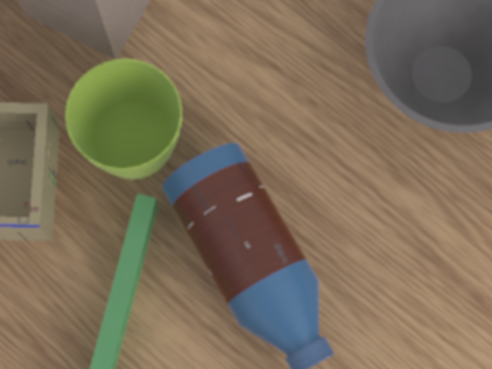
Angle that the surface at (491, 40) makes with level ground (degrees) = 54
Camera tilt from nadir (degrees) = 14
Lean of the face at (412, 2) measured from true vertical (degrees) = 31
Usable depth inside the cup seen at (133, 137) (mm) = 58
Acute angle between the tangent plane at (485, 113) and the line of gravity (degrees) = 30
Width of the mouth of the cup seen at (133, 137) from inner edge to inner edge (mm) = 75
